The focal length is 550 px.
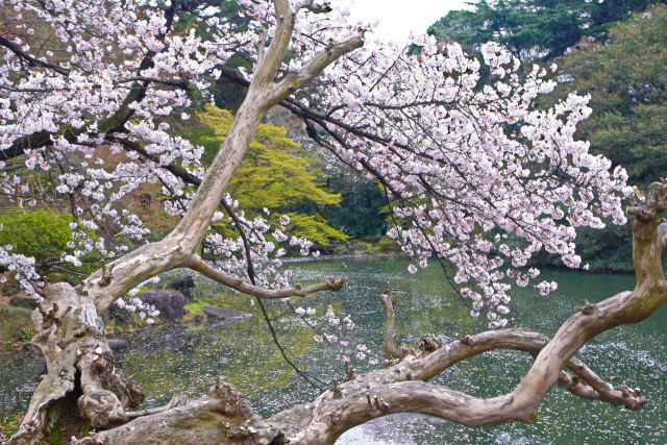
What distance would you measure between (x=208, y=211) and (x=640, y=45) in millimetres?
21596

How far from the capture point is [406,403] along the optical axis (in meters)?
2.50

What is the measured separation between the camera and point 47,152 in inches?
222

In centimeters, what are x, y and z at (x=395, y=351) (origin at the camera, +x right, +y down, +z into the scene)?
(36, 75, 320)

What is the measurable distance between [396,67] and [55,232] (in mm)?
7079

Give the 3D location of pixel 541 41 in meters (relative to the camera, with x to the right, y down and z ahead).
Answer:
(11.15, -9.72, 29.56)

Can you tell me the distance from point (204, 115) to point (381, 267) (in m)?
10.5

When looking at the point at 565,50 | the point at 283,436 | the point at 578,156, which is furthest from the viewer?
the point at 565,50

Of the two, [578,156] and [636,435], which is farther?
[636,435]

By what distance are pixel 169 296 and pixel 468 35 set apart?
2623 cm

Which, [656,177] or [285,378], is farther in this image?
[656,177]

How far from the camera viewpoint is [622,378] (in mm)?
8117

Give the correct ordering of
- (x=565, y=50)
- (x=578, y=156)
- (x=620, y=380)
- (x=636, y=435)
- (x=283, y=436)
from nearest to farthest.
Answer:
(x=283, y=436) < (x=578, y=156) < (x=636, y=435) < (x=620, y=380) < (x=565, y=50)

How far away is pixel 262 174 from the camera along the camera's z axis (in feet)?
62.2

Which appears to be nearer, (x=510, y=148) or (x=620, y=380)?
(x=510, y=148)

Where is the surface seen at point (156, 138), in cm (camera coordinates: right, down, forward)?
(-156, -75, 488)

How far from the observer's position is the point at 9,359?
9266 mm

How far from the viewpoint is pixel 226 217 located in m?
16.6

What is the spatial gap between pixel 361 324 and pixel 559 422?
586 cm

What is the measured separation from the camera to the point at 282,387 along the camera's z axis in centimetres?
800

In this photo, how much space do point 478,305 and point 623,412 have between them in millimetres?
2950

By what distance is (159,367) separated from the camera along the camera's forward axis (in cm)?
912

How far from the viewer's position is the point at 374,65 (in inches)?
215
